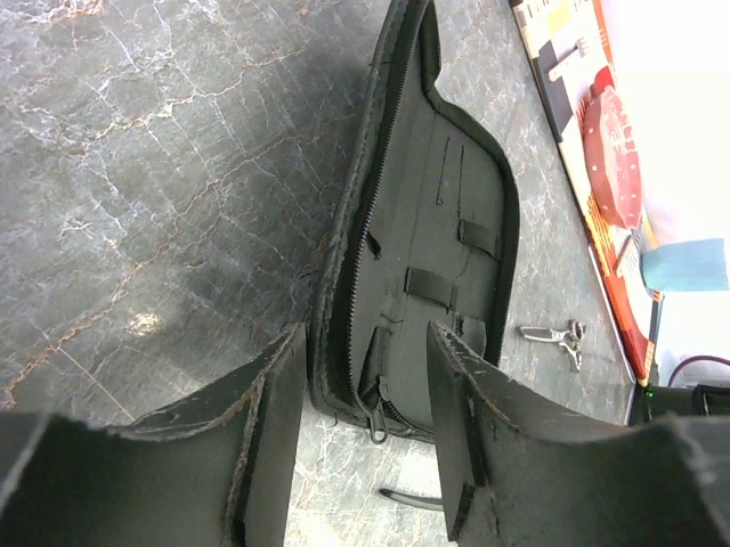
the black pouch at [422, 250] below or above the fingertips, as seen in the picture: Above
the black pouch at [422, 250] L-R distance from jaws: Right 33 millimeters
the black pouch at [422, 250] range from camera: 271 millimeters
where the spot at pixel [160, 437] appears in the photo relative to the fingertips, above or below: Below
